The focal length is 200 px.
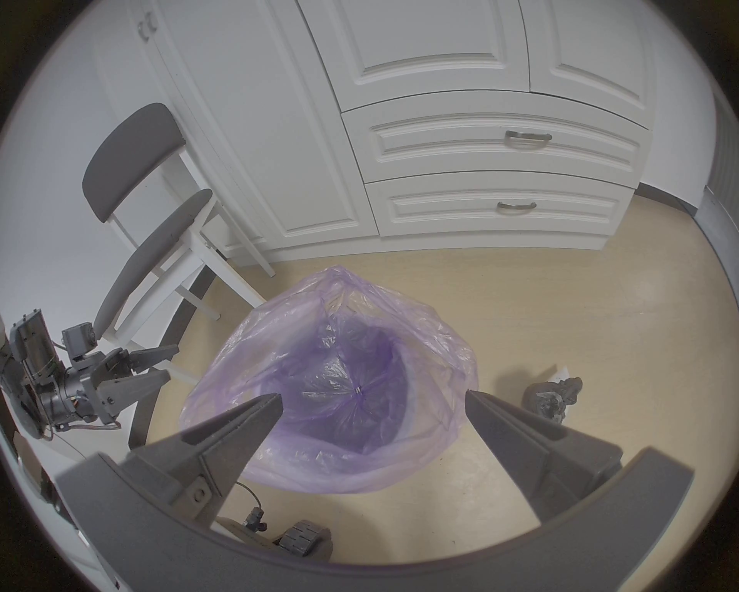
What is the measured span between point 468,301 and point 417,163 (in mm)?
368

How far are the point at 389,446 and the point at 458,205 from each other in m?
0.54

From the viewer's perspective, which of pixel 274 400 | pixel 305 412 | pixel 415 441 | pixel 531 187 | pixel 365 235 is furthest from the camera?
pixel 365 235

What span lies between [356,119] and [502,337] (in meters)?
0.60

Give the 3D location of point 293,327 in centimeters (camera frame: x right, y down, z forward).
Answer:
(-8.6, 3.5, 21.8)

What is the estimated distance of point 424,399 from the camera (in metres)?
0.19

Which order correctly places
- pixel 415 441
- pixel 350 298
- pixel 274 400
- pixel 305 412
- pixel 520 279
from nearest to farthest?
pixel 274 400 → pixel 415 441 → pixel 350 298 → pixel 305 412 → pixel 520 279

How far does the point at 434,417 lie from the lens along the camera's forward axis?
0.569ft

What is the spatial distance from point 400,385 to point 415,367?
0.03 m

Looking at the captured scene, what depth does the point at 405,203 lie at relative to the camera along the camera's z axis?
0.51 m

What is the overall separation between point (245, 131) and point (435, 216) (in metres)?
0.57

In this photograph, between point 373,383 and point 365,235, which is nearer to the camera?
point 373,383

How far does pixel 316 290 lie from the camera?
22.3 centimetres

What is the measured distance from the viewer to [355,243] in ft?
2.23

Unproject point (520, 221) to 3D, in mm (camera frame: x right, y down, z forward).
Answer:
(422, -211, 457)

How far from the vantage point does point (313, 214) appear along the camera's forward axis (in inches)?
23.20

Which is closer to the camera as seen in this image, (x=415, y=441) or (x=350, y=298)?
(x=415, y=441)

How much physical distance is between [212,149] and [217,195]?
0.18 meters

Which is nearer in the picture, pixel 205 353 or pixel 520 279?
pixel 520 279

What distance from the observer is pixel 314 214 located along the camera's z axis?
0.59m

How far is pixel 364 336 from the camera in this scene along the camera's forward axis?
0.24 meters

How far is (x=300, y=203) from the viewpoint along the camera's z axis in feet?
1.84

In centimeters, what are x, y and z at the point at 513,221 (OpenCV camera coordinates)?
(40.5, -20.9, 46.6)
